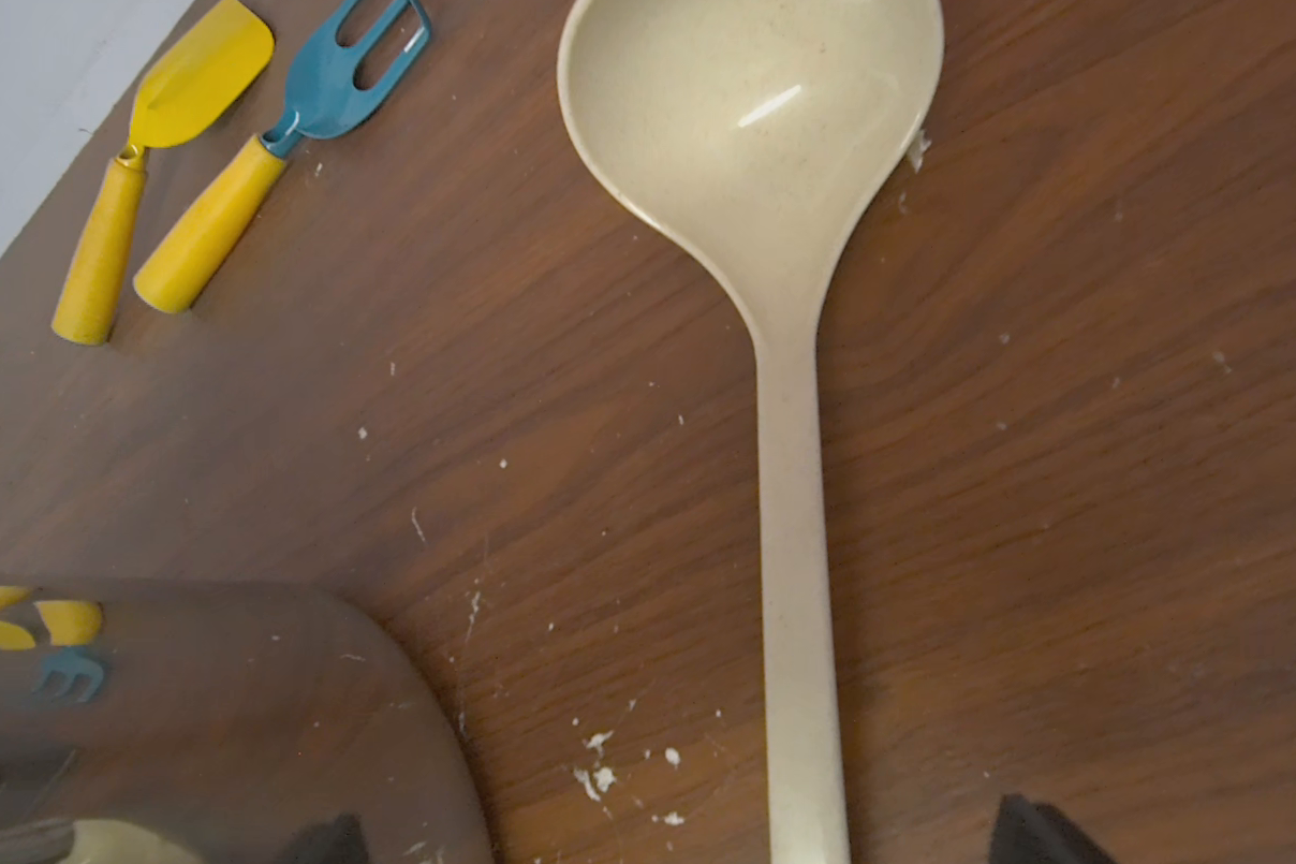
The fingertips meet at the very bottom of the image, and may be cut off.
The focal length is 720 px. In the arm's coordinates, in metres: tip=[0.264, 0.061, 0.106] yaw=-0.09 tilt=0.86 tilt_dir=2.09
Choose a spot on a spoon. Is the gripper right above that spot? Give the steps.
Spoon: at (754, 31)
Where the gripper would land: (875, 748)
Gap right in the image ≈ -0.013 m
Gap up in the image ≈ 0.167 m
Image right, in the arm's axes = (cos(yaw), sin(yaw)) = (cos(-0.09), sin(-0.09)) = (0.996, -0.090)
Image up, in the arm's axes = (-sin(yaw), cos(yaw)) = (0.090, 0.996)
Move = gap right × image right + gap up × image up = -0.013 × (0.996, -0.090) + 0.167 × (0.090, 0.996) = (0.002, 0.168) m
Target = tip + move = (0.264, 0.061) + (0.002, 0.168) = (0.266, 0.229) m
Length of the move = √(0.002² + 0.168²) = 0.168 m
Lined up (within 0.02 m)? 0.168 ≥ 0.02, so no
